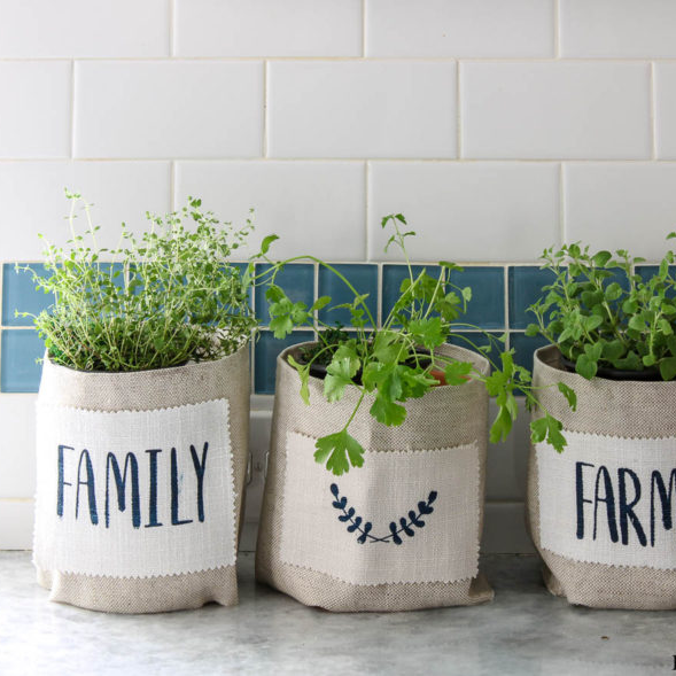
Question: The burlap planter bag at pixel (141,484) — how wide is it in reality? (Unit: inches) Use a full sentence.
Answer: The width of the burlap planter bag at pixel (141,484) is 5.7in.

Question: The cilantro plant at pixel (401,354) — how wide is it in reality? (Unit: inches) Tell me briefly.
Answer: The width of the cilantro plant at pixel (401,354) is 8.5in.

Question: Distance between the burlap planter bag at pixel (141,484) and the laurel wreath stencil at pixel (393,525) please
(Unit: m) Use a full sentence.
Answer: A straight line from the burlap planter bag at pixel (141,484) to the laurel wreath stencil at pixel (393,525) would be 0.175m long.

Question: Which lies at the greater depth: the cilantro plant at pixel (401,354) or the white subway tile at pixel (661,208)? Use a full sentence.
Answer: Depth comparison of the cilantro plant at pixel (401,354) and the white subway tile at pixel (661,208): the farther is the white subway tile.

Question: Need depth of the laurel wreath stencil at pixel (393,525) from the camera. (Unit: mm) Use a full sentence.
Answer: The laurel wreath stencil at pixel (393,525) is at a depth of 769mm.

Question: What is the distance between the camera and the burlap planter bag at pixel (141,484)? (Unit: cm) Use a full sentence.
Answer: The z-distance from the camera to the burlap planter bag at pixel (141,484) is 76.2cm.

